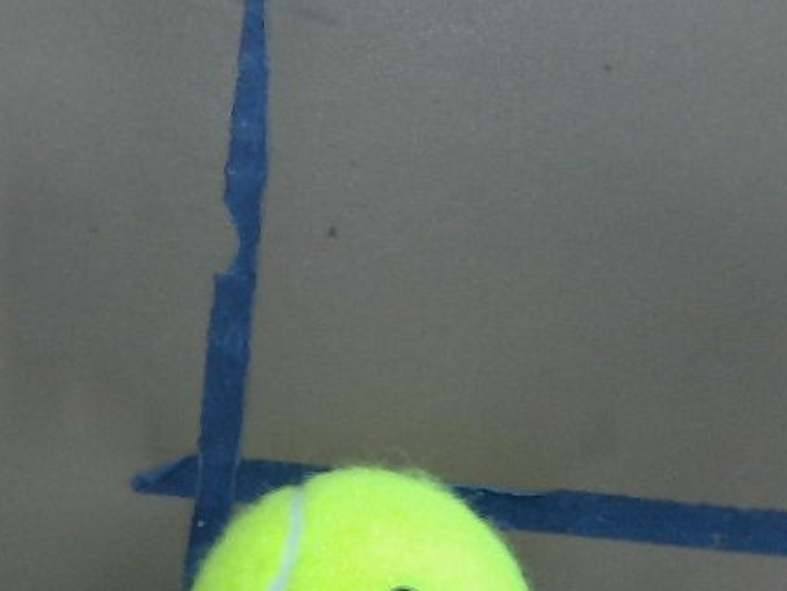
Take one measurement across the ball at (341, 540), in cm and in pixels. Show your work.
Real size ≈ 5.0 cm
Edge pixels: (221, 540), (501, 540)
Apparent size = 501 − 221 = 280 px
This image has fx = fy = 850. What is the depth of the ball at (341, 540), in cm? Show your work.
Distance = focal length × real size / apparent size = 850 × 5.0 / 280 = 15.2 cm
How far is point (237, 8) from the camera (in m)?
0.201
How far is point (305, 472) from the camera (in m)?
0.194
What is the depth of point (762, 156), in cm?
19.7
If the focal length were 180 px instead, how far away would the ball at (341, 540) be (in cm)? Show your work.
Distance = focal length × real size / apparent size = 180 × 5.0 / 280 = 3.2 cm
